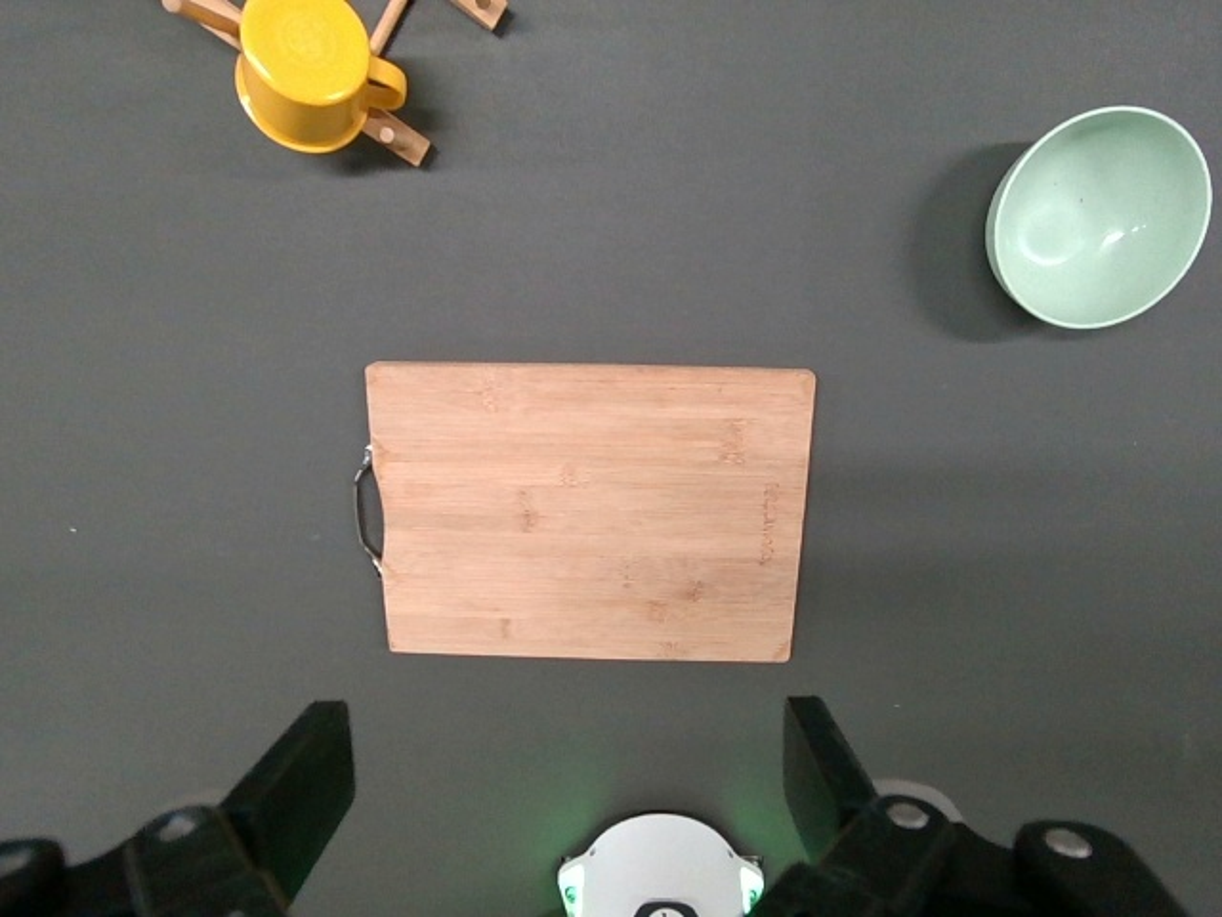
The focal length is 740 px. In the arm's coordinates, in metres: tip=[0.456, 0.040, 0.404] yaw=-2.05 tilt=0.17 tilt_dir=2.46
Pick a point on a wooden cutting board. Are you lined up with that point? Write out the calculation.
Wooden cutting board: pixel (579, 511)
Where the gripper would land: (620, 412)
Gap right in the picture ≈ -0.033 m
Gap up in the picture ≈ -0.076 m
Picture right, in the arm's axes = (cos(yaw), sin(yaw)) = (cos(-2.05), sin(-2.05)) = (-0.461, -0.887)
Picture up, in the arm's axes = (-sin(yaw), cos(yaw)) = (0.887, -0.461)
Move = gap right × picture right + gap up × picture up = -0.033 × (-0.461, -0.887) + (-0.076) × (0.887, -0.461) = (-0.052, 0.064) m
Goal = tip + move = (0.456, 0.040) + (-0.052, 0.064) = (0.404, 0.104) m
Length of the move = √((-0.052)² + 0.064²) = 0.082 m
Lined up (within 0.02 m)? 0.082 ≥ 0.02, so no
